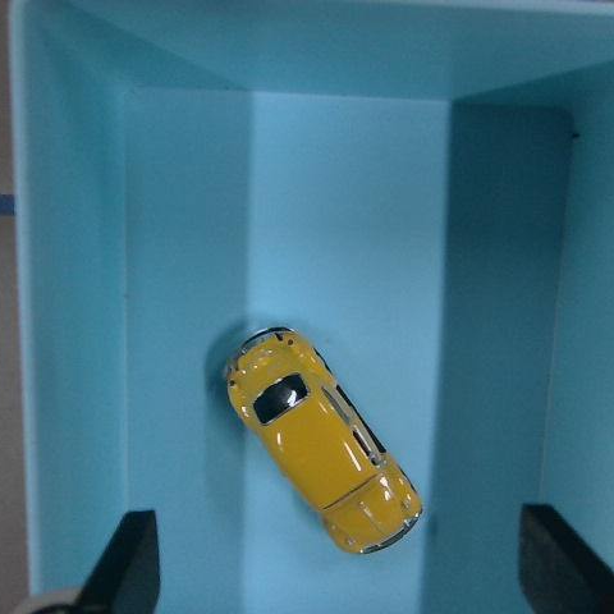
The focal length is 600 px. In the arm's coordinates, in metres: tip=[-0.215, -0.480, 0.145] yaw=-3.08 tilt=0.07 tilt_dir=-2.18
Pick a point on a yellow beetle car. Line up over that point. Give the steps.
Yellow beetle car: pixel (285, 395)
Going straight down, the gripper lands at: (308, 423)
Gap right in the image ≈ -0.009 m
Gap up in the image ≈ 0.012 m
Image right, in the arm's axes = (cos(yaw), sin(yaw)) = (cos(-3.08), sin(-3.08)) = (-0.998, -0.062)
Image up, in the arm's axes = (-sin(yaw), cos(yaw)) = (0.062, -0.998)
Move = gap right × image right + gap up × image up = -0.009 × (-0.998, -0.062) + 0.012 × (0.062, -0.998) = (0.010, -0.011) m
New position = tip + move = (-0.215, -0.480) + (0.010, -0.011) = (-0.205, -0.491) m
Length of the move = √(0.010² + (-0.011)²) = 0.015 m
Lined up already (within 0.02 m)? 0.015 < 0.02, so yes
